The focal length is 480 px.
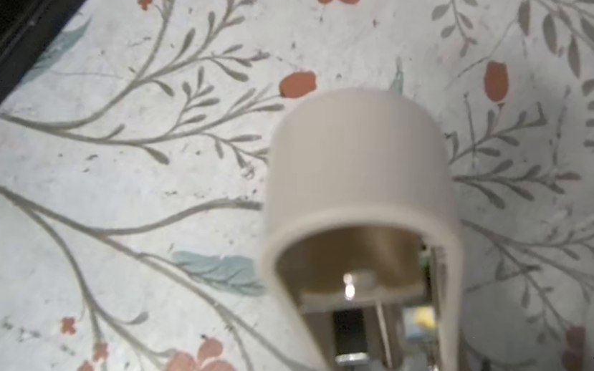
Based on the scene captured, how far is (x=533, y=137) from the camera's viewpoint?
0.107m

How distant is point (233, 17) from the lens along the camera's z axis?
0.127 meters

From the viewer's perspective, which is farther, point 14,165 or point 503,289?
point 14,165

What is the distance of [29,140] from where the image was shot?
0.448 ft

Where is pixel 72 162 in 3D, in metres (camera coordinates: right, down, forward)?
(-0.054, -0.006, 0.133)

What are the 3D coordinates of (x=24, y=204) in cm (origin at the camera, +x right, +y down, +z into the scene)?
(-6.5, 0.3, 13.5)

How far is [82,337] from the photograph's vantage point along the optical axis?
128 mm

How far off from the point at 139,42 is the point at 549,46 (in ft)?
0.343

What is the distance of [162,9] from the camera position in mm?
132

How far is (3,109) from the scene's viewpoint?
0.458 feet

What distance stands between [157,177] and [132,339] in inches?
1.40

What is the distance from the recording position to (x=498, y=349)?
0.106m

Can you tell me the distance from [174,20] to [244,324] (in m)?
0.074

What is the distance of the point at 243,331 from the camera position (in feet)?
0.391

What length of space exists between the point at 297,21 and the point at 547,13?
0.063 metres

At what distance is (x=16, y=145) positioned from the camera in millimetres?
137

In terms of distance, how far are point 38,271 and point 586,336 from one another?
0.420 ft

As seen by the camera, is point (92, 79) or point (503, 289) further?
point (92, 79)

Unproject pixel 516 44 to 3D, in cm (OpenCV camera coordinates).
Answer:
(5.4, -3.3, 10.9)
